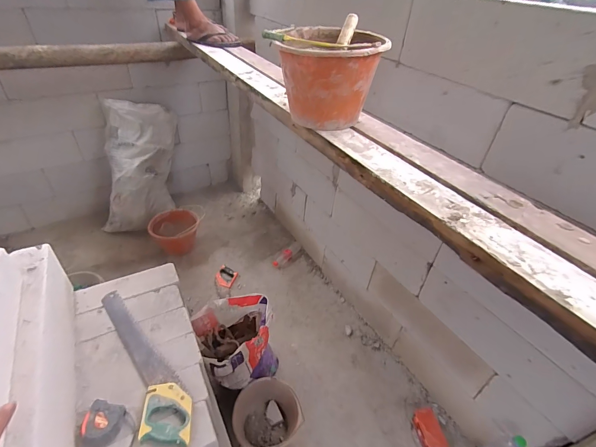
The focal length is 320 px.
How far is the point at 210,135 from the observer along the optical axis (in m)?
2.372

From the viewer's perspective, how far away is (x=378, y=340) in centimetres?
160.5

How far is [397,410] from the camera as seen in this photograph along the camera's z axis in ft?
4.444

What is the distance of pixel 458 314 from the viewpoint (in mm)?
1151

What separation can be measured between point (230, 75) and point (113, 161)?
1141 mm

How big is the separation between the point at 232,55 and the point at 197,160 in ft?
4.036

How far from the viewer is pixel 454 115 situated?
3.118ft

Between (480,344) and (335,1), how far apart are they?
53.28 inches

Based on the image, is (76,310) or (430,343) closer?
(76,310)

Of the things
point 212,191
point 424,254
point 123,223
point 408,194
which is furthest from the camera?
point 212,191

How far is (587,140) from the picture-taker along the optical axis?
705mm

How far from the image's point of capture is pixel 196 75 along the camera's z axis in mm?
2040

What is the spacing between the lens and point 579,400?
0.881 meters

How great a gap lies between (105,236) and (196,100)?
1091 millimetres

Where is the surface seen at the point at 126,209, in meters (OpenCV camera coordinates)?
(-1.077, -0.091, 2.007)

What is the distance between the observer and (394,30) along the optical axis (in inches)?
40.32

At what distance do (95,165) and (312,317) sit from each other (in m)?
1.682

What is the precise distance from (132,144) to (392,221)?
1579 millimetres

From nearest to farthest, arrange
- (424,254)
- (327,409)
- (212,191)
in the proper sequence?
1. (424,254)
2. (327,409)
3. (212,191)

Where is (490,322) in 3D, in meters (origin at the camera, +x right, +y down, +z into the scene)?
(0.633, 0.325, 1.049)

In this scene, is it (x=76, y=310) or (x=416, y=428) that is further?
(x=416, y=428)

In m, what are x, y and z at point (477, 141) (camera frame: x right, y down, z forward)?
(0.516, -0.236, 0.917)

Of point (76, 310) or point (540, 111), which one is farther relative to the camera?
point (76, 310)
